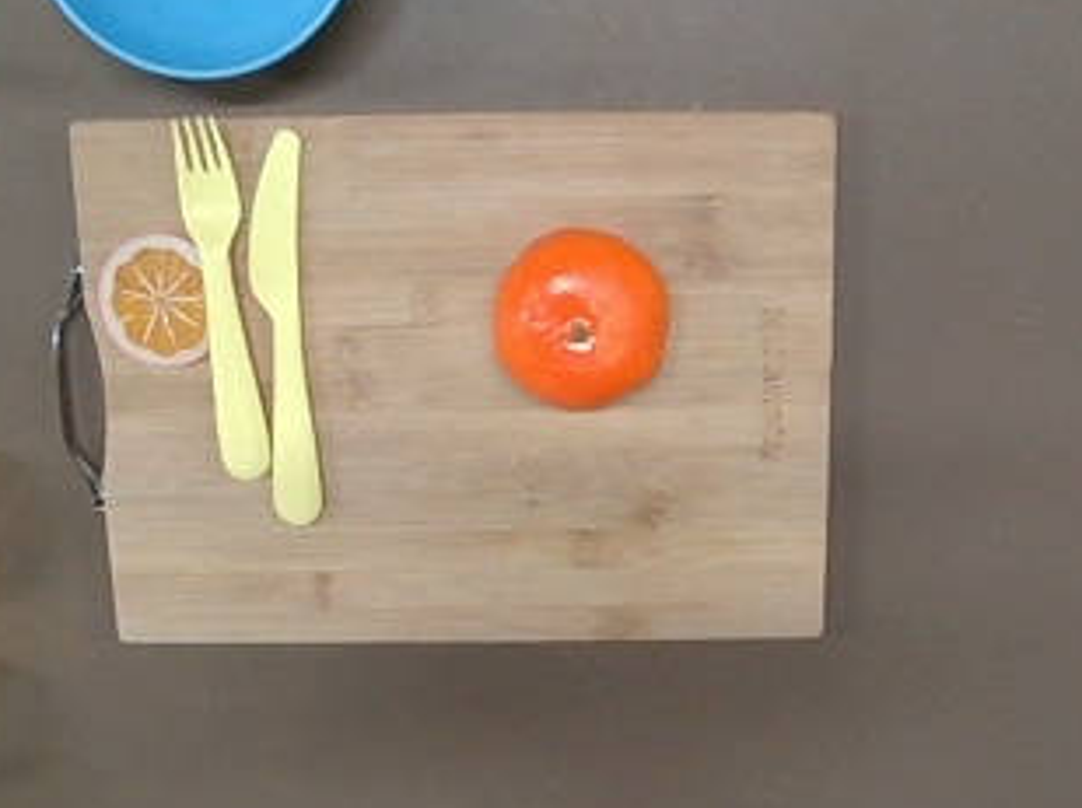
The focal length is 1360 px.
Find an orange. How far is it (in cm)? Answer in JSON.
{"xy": [583, 309], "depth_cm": 54.7}
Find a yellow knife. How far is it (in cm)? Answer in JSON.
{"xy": [271, 257], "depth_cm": 59.1}
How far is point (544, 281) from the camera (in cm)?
54.8
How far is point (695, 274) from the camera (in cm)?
59.7
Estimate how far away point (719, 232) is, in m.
0.59
